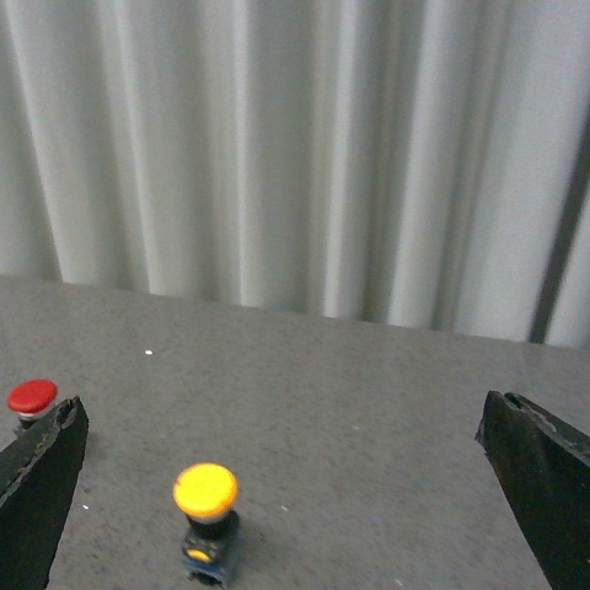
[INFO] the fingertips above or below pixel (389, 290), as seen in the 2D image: below
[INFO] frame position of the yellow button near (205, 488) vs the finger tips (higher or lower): lower
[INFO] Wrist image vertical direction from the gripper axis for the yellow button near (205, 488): down
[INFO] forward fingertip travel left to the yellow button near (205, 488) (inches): 4.9
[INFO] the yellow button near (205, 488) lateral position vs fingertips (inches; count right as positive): -0.9
